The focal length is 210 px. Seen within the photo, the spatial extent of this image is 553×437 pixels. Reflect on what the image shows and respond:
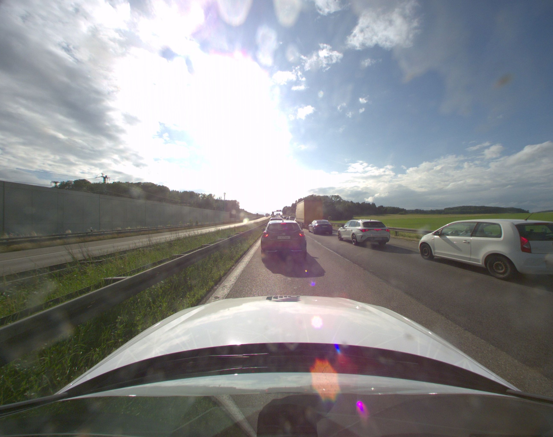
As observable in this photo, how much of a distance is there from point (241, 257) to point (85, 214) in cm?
3020

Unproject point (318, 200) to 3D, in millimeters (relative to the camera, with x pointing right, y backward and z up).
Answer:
(5235, -28568, 2252)

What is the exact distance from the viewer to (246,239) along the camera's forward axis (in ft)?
43.1

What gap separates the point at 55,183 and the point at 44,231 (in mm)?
48759

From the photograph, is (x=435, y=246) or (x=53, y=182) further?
(x=53, y=182)

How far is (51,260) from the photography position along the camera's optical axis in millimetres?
9830

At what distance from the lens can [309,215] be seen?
2850 centimetres

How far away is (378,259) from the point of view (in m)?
7.44

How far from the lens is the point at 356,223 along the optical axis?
1199 cm

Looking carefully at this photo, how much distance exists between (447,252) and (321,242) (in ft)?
22.3

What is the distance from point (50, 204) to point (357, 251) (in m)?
31.9

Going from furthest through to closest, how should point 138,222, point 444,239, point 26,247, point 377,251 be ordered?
point 138,222
point 26,247
point 377,251
point 444,239

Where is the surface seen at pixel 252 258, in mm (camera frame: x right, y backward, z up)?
(-1116, -8144, -1591)

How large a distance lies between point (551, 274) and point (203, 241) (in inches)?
415

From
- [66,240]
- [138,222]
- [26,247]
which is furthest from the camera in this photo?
[138,222]

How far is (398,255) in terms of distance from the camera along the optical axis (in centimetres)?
823

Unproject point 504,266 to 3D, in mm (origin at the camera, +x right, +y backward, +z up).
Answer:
(5370, -4952, -1167)

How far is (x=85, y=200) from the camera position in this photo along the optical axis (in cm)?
2699

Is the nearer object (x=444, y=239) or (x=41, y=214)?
(x=444, y=239)

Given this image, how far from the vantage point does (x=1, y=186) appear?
739 inches

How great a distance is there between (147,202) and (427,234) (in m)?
44.8

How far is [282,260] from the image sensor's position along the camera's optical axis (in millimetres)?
7435
